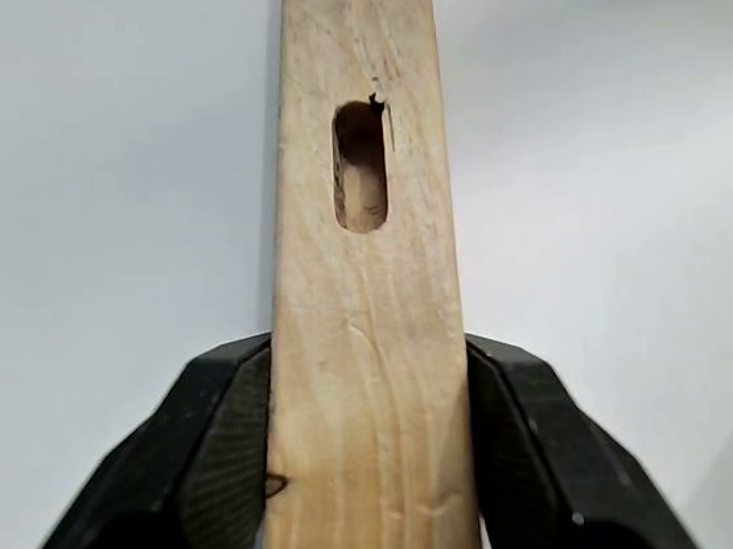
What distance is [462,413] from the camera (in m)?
0.075

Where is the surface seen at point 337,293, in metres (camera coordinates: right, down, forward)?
(-0.006, 0.004, 0.084)

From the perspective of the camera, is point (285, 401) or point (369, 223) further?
point (369, 223)

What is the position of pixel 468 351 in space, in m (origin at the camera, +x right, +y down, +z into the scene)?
(0.022, 0.016, 0.083)

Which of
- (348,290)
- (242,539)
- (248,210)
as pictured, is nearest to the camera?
(242,539)

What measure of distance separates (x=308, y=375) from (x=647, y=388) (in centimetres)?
8.4

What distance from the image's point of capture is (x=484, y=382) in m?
0.074

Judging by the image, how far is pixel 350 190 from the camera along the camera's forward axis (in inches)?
3.99

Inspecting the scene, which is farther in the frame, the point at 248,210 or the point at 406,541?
the point at 248,210

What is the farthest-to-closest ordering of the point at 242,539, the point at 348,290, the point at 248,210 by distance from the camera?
the point at 248,210 → the point at 348,290 → the point at 242,539

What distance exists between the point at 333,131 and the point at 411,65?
26mm

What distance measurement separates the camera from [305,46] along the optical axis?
10.5cm

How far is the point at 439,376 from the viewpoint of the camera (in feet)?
0.256

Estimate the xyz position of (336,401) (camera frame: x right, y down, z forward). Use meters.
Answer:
(-0.006, 0.025, 0.077)

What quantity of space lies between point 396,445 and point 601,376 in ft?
0.193

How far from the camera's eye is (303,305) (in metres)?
0.083

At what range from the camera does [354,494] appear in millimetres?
71

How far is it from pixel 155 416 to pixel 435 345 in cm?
5.1

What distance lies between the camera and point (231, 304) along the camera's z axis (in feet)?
0.353

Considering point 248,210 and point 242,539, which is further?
point 248,210

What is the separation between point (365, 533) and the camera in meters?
0.068

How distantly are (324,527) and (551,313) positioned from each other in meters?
0.076
